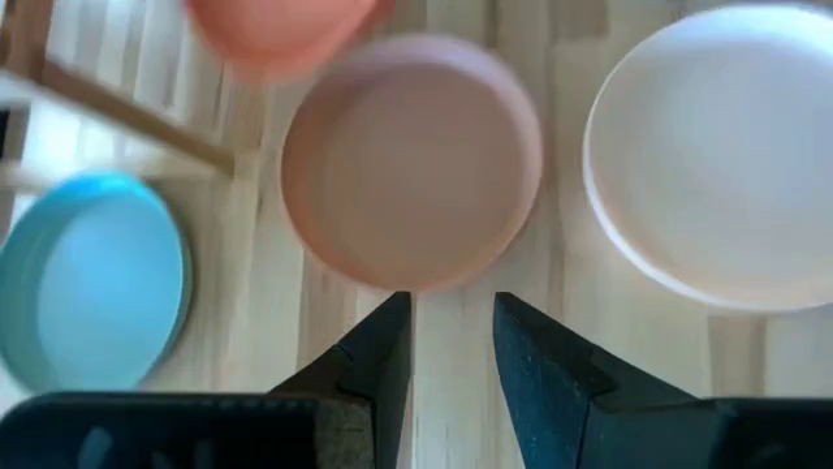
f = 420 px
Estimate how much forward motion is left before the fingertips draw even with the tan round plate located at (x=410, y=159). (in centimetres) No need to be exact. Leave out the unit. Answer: 22
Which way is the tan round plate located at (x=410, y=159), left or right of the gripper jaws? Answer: left
